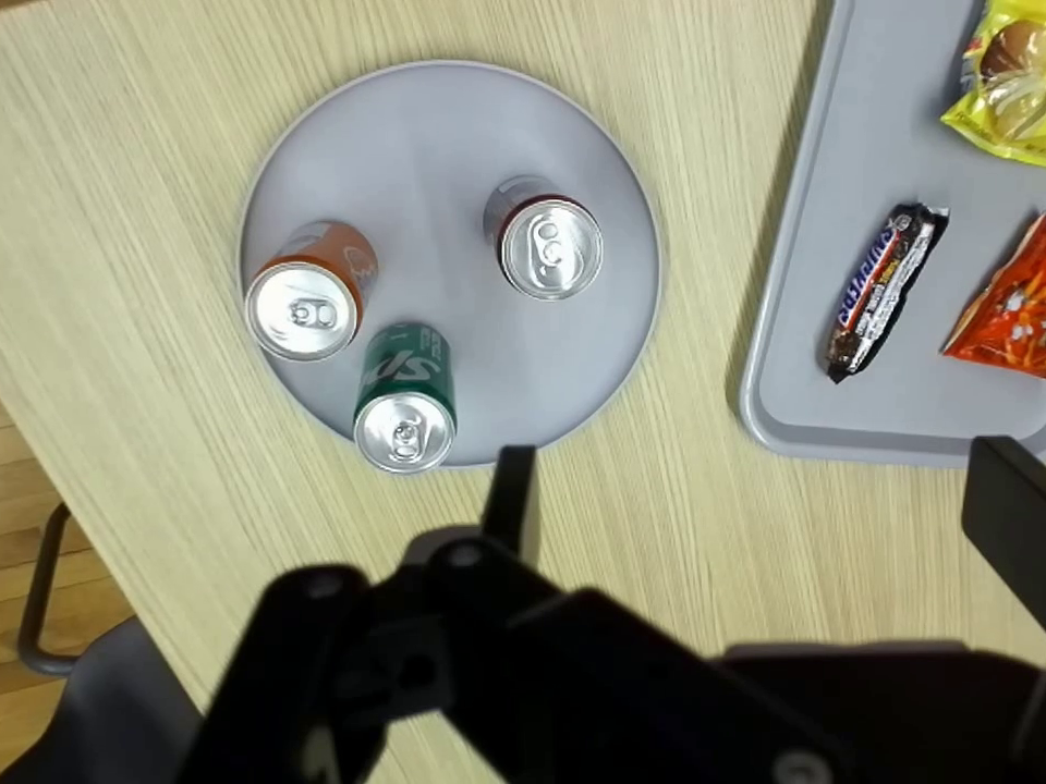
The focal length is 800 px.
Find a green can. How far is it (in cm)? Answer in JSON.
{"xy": [404, 409], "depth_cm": 43.2}
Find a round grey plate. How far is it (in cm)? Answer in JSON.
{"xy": [400, 150], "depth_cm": 48.1}
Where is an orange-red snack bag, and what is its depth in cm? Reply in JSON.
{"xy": [1038, 325], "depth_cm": 56.5}
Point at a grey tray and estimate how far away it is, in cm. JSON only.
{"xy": [903, 415], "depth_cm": 62.6}
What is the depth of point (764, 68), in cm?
50.9
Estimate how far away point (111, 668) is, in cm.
93.4
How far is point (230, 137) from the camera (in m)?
0.47
